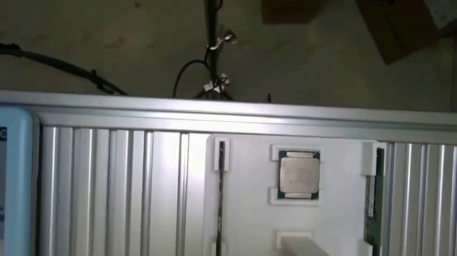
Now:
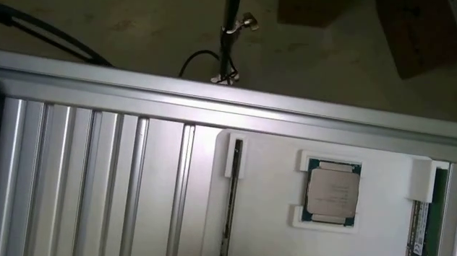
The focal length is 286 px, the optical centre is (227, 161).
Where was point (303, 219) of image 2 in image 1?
[278, 197]
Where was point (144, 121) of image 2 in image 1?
[149, 134]
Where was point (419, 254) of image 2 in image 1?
[371, 216]
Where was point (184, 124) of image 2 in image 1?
[180, 133]
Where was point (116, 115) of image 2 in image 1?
[127, 131]
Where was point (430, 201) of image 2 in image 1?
[375, 174]
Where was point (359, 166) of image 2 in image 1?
[318, 152]
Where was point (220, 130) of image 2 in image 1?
[208, 135]
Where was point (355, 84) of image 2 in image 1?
[342, 73]
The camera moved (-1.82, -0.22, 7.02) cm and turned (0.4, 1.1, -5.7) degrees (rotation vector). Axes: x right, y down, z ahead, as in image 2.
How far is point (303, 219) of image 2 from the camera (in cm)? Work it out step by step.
In image 1: (278, 197)
Lens distortion: small
With the camera's turn undone = (278, 197) rotated by (-0.4, -1.1, 5.7) degrees = (268, 204)
Parallax in x = 268 − 303 = -35 px
Pixels from centre = 268 − 227 = 41 px
Depth = (focal length × move right − pixels from centre × move ahead) ÷ parallax = (286 × (-1.82) − 41 × 7.02) ÷ (-35) = (-520.52 − 287.82) ÷ (-35) = -808.34 ÷ (-35) = 23.1 cm
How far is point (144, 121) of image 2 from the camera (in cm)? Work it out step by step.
In image 1: (149, 134)
Lens distortion: small
With the camera's turn undone = (149, 134) rotated by (-0.4, -1.1, 5.7) degrees = (146, 128)
Parallax in y = 128 − 121 = 7 px, too small to triangulate
Estimated depth ≈ 24.4 cm
